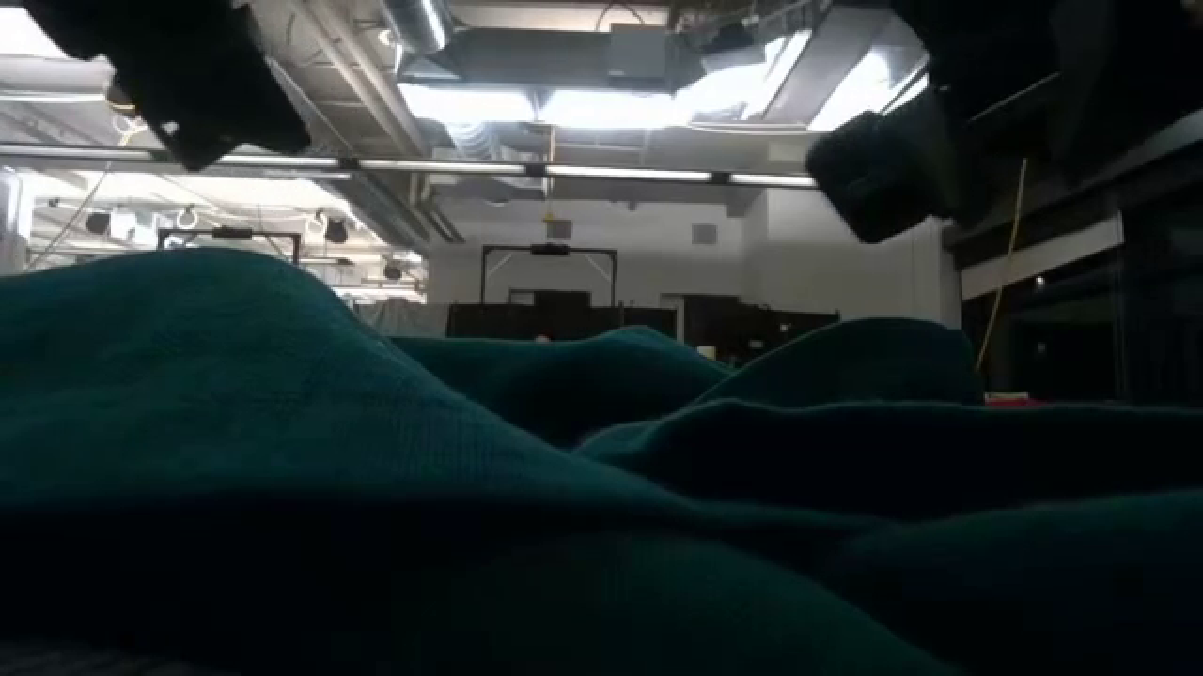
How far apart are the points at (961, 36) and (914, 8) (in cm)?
2.5
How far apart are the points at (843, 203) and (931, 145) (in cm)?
6.6
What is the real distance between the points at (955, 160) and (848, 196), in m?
0.079
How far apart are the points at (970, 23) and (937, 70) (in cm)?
2.1
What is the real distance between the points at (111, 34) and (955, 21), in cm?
32.1
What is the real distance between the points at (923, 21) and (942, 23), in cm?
0.8
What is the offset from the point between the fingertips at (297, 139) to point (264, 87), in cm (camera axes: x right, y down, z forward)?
-0.8, -1.6, -0.9
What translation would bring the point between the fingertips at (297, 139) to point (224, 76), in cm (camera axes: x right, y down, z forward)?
-1.9, -1.8, -1.3
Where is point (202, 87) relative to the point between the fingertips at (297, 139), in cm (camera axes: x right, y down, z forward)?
-2.5, -1.3, -1.6
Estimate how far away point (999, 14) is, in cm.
25.5
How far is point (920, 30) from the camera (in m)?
0.268
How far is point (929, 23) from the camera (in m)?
0.265
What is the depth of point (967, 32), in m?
0.264
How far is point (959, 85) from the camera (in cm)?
26.6
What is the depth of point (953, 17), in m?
0.261
